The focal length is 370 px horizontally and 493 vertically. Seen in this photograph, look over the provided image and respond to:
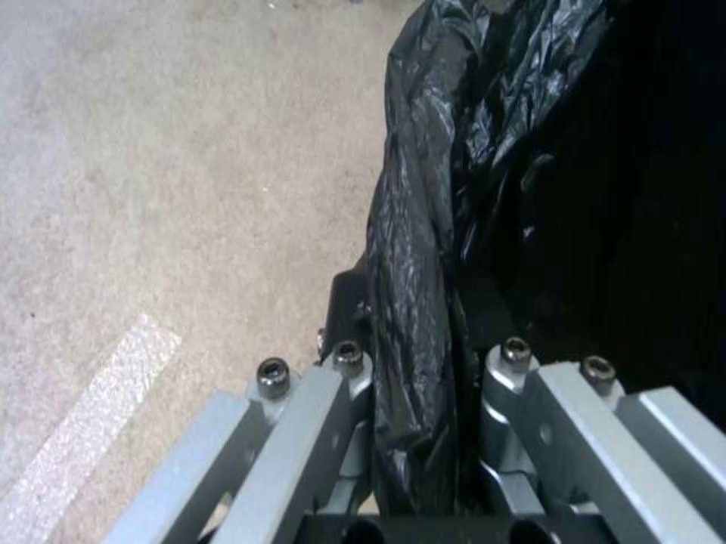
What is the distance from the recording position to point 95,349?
322 mm

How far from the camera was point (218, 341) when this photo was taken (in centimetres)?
32.4

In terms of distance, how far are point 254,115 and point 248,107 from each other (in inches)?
0.48

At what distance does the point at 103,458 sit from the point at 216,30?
37.6 cm

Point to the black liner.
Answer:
(423, 250)

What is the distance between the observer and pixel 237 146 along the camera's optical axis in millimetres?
397

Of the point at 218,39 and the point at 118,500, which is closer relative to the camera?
the point at 118,500

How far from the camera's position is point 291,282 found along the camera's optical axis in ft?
1.123

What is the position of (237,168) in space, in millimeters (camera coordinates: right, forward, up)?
(-130, 387, 86)

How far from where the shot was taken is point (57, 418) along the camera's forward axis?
30.3cm

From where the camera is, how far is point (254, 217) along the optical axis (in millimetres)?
367

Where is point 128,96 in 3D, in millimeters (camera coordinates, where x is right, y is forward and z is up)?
(-266, 420, 157)

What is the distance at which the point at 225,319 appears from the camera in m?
0.330

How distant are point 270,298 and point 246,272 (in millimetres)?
31

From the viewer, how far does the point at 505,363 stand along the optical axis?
0.100m

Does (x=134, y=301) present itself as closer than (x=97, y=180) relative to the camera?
Yes

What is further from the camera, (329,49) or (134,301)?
(329,49)

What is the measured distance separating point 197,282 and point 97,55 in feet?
0.925
